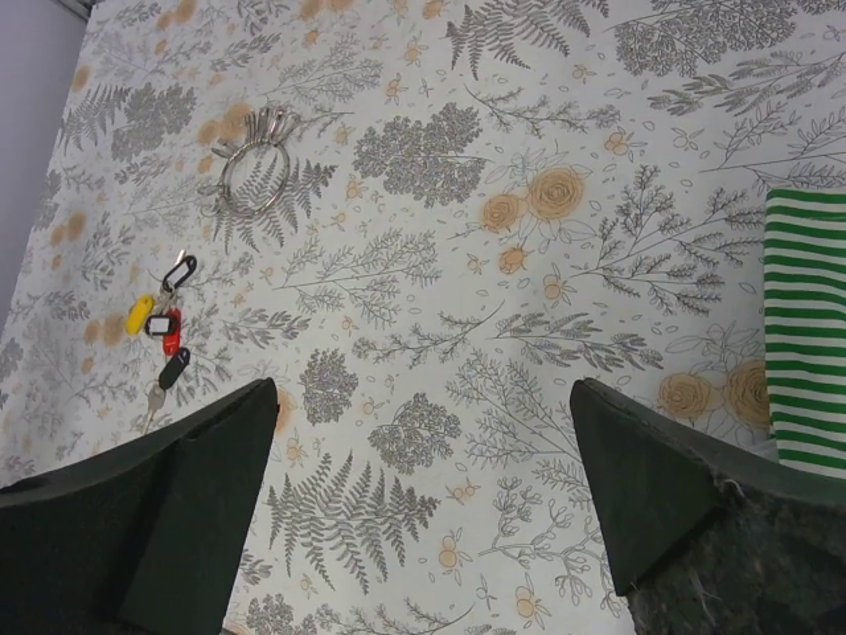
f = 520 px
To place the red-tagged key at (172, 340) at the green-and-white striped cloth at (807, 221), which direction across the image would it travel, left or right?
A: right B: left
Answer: A
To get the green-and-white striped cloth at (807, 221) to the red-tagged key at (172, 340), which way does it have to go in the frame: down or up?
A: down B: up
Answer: A
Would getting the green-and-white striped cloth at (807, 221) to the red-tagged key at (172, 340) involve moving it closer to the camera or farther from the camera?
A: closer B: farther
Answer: B
